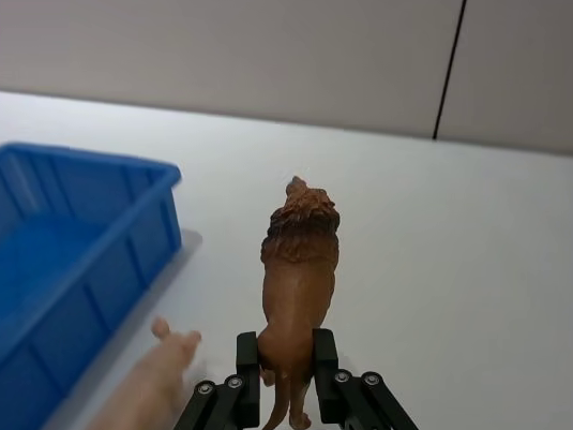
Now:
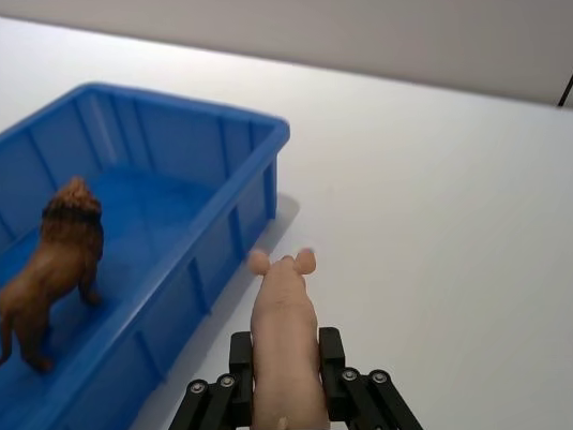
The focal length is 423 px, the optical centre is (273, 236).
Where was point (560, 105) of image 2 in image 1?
[434, 138]
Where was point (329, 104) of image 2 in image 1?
[237, 149]
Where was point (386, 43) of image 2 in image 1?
[285, 94]
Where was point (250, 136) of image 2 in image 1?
[149, 181]
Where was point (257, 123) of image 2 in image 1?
[152, 169]
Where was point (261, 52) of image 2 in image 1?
[181, 107]
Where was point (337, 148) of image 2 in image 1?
[241, 186]
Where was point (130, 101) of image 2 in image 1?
[46, 158]
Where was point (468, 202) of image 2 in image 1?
[348, 222]
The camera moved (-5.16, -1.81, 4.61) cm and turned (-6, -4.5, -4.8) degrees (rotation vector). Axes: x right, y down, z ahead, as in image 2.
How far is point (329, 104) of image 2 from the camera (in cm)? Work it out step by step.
Match in image 1: (237, 149)
Lens distortion: small
Corrected for the turn = (237, 149) rotated by (6, 4.5, 4.8) degrees = (279, 101)
Disparity in x = 279 - 329 = -50 px
Pixels from centre = 279 - 273 = 6 px
Depth = (focal length * move right - pixels from centre * move ahead) / disparity = (423 * (-5.16) - 6 * 4.61) / (-50) = (-2182.68 - 27.66) / (-50) = -2210.34 / (-50) = 44.2 cm
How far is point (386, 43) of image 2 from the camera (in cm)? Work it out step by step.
Match in image 1: (285, 94)
Lens distortion: small
Corrected for the turn = (285, 94) rotated by (6, 4.5, 4.8) degrees = (334, 45)
Disparity in x = 334 - 386 = -52 px
Pixels from centre = 334 - 273 = 61 px
Depth = (focal length * move right - pixels from centre * move ahead) / disparity = (423 * (-5.16) - 61 * 4.61) / (-52) = (-2182.68 - 281.21) / (-52) = -2463.89 / (-52) = 47.4 cm
